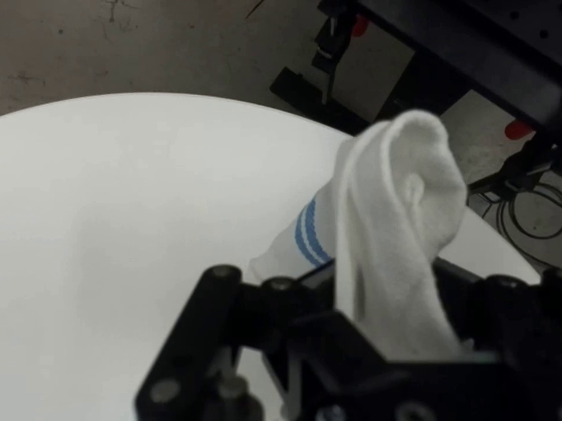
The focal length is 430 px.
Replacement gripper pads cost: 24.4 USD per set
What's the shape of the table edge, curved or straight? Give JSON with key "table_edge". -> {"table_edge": "curved"}
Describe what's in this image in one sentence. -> A black gripper is holding a bunched-up white cloth with blue stripes over a white round-edged table, with a concrete-looking floor and black equipment behind it.
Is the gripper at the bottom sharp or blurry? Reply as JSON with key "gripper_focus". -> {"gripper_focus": "blurry"}
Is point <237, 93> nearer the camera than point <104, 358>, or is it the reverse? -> point <104, 358>
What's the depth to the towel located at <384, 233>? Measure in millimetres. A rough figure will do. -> approximately 125 mm
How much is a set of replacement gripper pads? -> 24.4 USD
